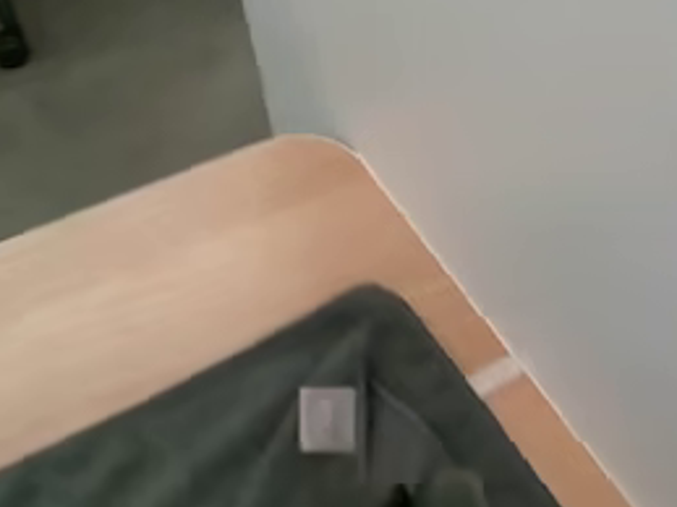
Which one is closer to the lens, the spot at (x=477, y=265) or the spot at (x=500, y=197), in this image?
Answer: The spot at (x=500, y=197)
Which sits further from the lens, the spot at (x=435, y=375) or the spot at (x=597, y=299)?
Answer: The spot at (x=435, y=375)
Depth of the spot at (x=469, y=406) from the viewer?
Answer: About 49.7 centimeters
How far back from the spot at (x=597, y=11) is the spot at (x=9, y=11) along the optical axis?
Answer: About 156.8 centimeters
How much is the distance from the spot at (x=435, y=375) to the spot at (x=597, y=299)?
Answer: About 13.4 centimeters
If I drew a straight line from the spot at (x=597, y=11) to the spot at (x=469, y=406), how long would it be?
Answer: About 24.9 centimeters
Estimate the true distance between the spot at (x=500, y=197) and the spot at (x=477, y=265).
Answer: About 7.8 centimeters
